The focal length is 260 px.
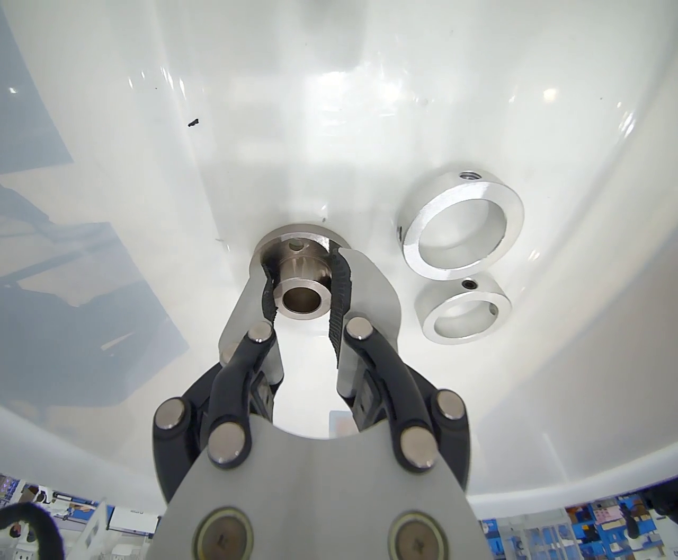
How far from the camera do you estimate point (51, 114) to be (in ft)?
0.29

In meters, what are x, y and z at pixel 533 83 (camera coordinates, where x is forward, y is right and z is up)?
(0.080, 0.072, 0.064)

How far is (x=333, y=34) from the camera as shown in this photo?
74mm

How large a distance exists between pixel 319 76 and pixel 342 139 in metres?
0.02

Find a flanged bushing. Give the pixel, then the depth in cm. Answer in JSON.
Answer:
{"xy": [287, 239], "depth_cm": 12.0}

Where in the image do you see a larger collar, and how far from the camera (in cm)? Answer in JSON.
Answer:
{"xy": [455, 183], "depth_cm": 9.7}

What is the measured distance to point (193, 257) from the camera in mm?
134

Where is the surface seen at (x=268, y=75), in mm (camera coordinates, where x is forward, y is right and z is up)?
(82, -18, 64)

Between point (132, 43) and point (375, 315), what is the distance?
0.12 meters

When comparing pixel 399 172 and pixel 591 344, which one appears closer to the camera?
pixel 399 172

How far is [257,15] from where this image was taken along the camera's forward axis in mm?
71

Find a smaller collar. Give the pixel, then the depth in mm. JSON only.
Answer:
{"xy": [451, 290], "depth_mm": 140}

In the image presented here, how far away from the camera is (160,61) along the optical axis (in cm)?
7.9

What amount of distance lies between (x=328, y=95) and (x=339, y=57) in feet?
0.04

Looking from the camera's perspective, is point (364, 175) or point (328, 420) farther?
point (328, 420)

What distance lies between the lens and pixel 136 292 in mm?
154

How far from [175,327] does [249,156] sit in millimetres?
136

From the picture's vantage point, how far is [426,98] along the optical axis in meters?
0.09

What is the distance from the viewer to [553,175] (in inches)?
3.99

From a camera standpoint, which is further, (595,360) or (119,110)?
(595,360)
